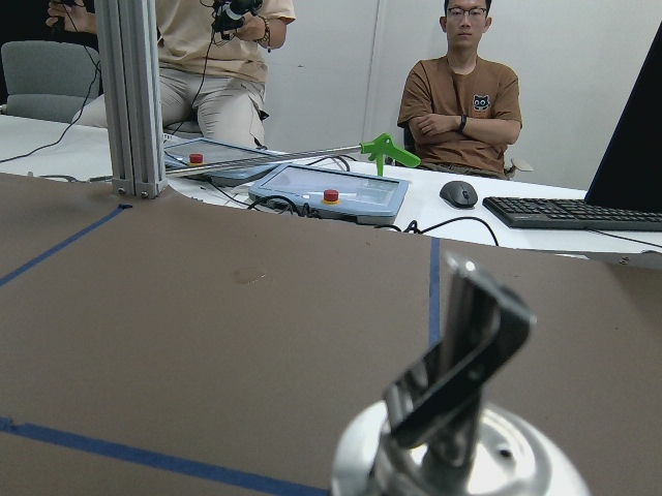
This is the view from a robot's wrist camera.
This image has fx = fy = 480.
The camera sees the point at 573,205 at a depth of 1053 millimeters.
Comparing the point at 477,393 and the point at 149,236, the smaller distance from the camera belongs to the point at 477,393.
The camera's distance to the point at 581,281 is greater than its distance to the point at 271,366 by 175 millimeters.
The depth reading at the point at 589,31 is 2126 millimeters.
